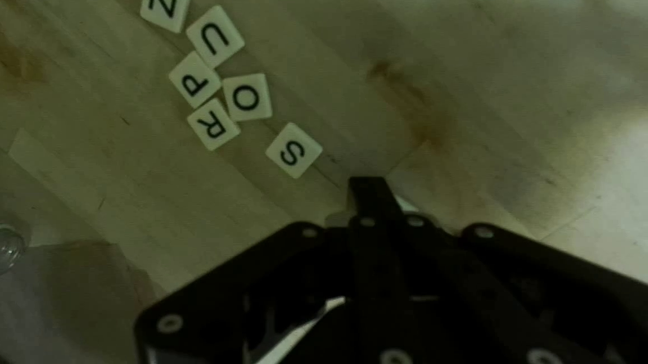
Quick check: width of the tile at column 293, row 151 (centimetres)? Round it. 2 centimetres.
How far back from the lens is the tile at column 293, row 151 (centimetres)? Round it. 18 centimetres.
